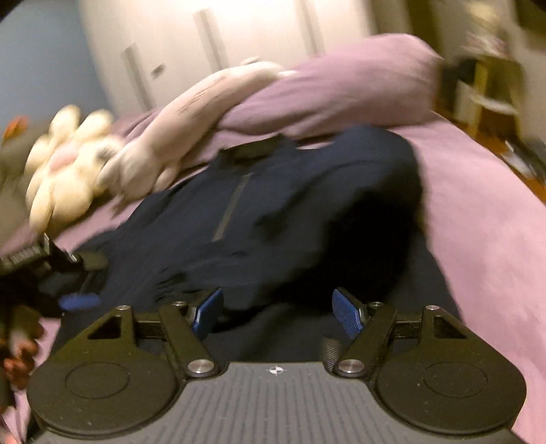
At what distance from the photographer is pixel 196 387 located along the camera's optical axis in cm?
4.8

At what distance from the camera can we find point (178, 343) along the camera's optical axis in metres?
0.07

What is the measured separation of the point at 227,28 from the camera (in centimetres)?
155.9

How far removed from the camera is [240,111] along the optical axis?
0.64 m

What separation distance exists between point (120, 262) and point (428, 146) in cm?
64.2

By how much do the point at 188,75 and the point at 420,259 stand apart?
2.31 metres

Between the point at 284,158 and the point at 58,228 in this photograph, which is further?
the point at 58,228

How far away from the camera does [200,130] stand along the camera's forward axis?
0.65m

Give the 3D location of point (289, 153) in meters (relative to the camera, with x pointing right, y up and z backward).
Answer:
(0.026, 0.159, -0.501)

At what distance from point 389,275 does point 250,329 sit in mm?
138

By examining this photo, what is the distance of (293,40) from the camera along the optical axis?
161.6cm

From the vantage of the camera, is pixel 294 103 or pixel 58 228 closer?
pixel 294 103

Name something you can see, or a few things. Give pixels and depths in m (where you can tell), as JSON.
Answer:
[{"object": "sleeve", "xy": [369, 205]}, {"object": "yellow side table", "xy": [485, 89]}, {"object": "pink pillow", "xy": [341, 89], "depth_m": 0.516}, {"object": "jacket", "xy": [273, 205]}]

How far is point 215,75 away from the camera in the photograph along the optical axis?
2.114 feet

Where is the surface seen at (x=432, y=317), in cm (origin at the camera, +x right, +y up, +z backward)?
(5.5, -3.0, -7.4)

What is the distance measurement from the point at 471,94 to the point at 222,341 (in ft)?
7.47

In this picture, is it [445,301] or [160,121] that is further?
[160,121]

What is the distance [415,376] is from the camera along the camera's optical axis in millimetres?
47
